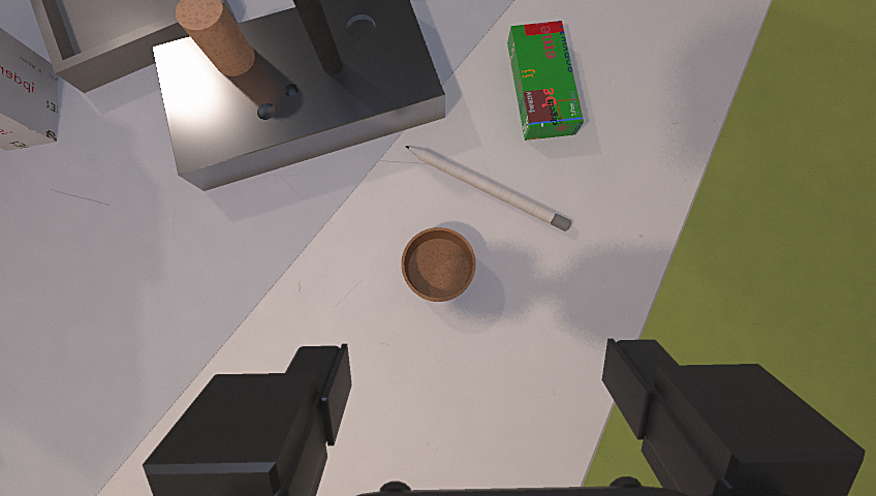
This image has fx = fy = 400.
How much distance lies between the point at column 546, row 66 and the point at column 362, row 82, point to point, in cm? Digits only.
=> 11
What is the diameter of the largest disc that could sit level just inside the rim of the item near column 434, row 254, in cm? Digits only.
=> 4
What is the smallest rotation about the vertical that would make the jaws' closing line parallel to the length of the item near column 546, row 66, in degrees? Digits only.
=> 85
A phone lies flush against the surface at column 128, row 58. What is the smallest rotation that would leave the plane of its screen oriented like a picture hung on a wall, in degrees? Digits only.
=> 0
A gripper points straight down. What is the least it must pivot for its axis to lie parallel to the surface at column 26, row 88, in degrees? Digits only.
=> 0
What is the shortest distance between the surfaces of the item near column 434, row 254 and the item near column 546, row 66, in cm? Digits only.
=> 7
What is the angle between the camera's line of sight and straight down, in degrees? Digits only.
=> 13
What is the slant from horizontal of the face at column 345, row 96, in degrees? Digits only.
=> 0
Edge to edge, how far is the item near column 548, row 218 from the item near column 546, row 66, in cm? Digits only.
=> 3
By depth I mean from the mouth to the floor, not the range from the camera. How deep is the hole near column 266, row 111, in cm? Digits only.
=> 1
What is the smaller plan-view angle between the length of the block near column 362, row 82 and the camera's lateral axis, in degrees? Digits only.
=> 18
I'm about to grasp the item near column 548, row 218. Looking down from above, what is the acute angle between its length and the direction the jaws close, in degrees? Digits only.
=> 29
